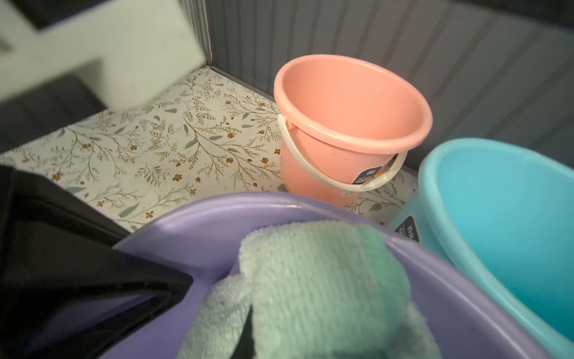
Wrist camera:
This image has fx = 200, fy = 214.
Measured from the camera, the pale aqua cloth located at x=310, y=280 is 7 centimeters away.
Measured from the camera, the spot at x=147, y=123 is 47 centimeters away.
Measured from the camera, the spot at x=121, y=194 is 36 centimeters away.
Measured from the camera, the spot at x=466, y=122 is 39 centimeters away.
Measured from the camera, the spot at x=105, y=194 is 35 centimeters away.
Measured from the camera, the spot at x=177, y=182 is 38 centimeters away.
